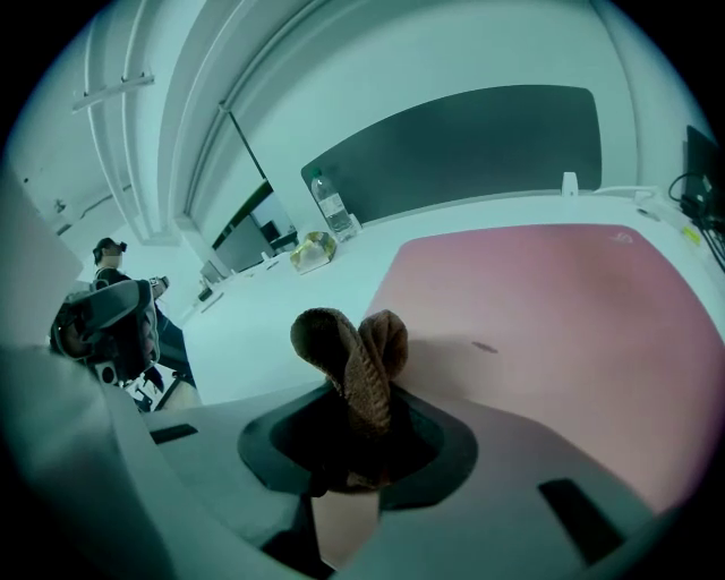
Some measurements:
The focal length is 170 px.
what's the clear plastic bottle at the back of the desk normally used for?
Holding a drink, such as water

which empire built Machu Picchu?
The Inca Empire built Machu Picchu in the 15th century.

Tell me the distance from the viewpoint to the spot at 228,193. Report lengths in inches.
That's 40.7 inches.

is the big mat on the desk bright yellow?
No, it's pink

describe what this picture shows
A fisheye view from a gripper holding a folded brown cloth over a white desk with a pink mat and a bottle, with a person in a headset off to the left.

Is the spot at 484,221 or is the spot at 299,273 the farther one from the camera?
The farther one is the spot at 299,273.

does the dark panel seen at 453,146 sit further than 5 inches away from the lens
yes

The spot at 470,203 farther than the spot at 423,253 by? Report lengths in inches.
It's 3.5 inches farther away.

